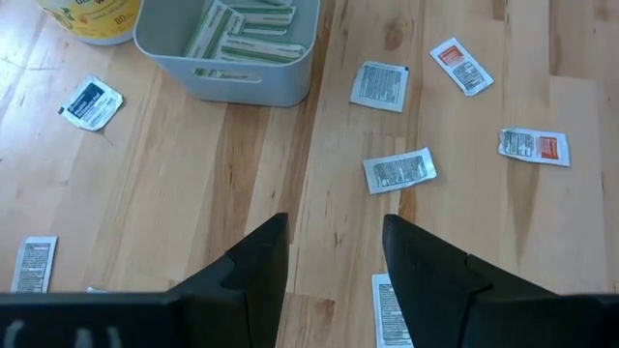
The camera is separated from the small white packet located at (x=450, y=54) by 31 cm.
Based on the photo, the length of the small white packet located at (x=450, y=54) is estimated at 6 cm.
